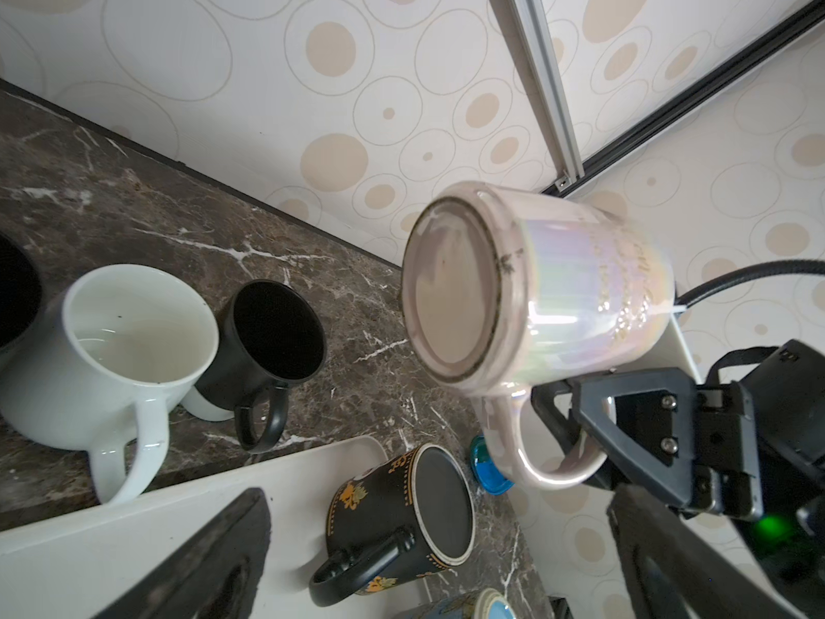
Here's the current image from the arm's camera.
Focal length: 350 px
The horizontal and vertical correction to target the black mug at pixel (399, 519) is 3.4cm left and 19.9cm down.
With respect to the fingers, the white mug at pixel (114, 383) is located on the left.
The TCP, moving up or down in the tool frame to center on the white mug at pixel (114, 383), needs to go 3.1cm down.
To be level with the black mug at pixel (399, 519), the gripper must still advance 13.3cm.
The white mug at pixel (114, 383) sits 19.0cm from the camera.
